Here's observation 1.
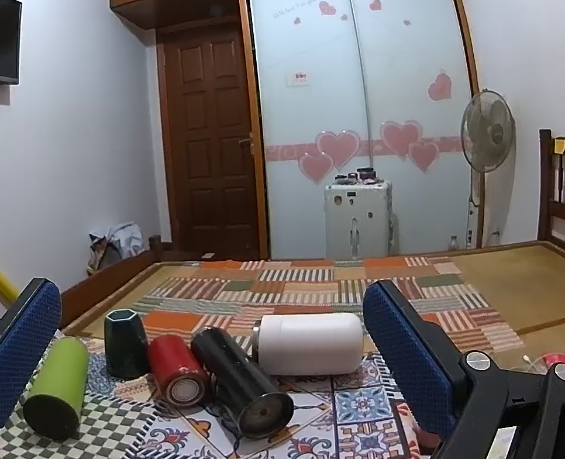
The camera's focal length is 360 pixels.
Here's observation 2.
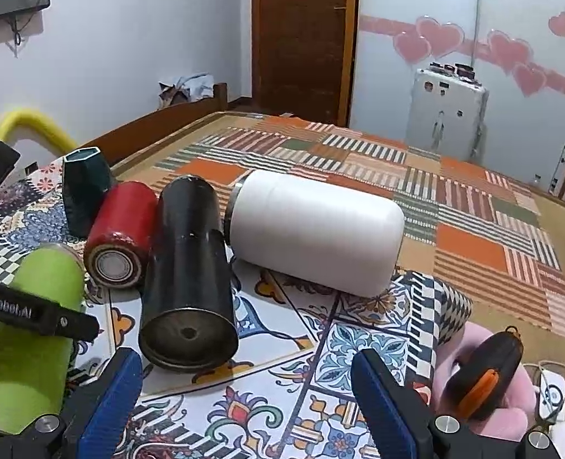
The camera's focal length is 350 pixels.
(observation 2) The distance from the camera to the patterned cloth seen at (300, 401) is 0.7 ft.
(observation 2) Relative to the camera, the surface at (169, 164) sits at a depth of 3.1 ft.
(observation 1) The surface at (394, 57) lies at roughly 6.8 ft from the camera.
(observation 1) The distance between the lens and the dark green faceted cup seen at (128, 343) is 1.5 ft.
